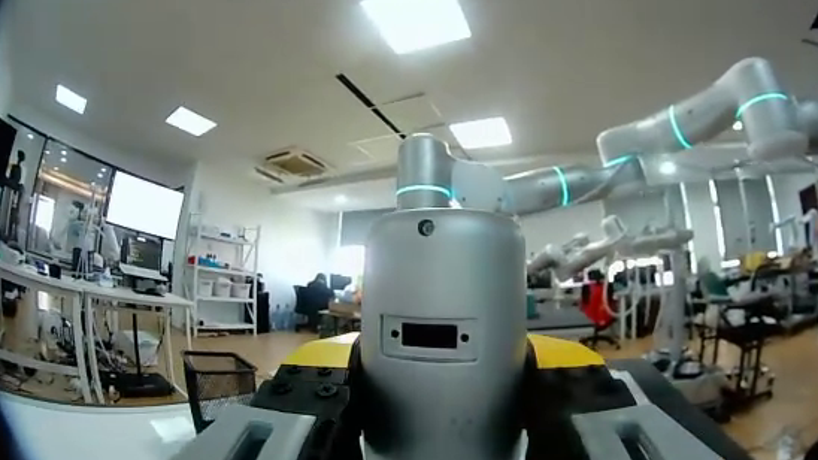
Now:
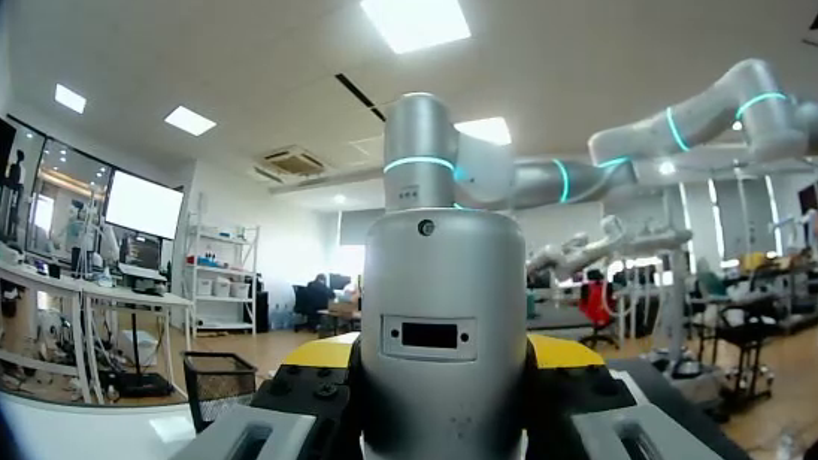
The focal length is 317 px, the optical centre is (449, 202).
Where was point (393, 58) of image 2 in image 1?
[394, 59]
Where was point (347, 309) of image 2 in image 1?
[347, 310]
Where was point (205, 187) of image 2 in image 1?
[206, 187]
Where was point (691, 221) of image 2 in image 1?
[692, 221]
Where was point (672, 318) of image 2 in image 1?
[673, 318]
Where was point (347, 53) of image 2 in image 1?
[347, 53]
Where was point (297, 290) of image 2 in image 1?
[298, 290]
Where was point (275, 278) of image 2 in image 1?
[276, 278]
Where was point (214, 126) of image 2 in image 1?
[214, 126]
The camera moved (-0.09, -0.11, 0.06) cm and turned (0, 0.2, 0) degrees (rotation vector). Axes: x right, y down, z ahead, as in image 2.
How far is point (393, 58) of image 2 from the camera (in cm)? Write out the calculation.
Match in image 1: (394, 59)
Lens distortion: too large to triangulate
Depth ≈ 228.8 cm
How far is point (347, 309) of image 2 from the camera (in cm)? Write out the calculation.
Match in image 1: (347, 310)
Lens distortion: too large to triangulate
Depth ≈ 212.0 cm
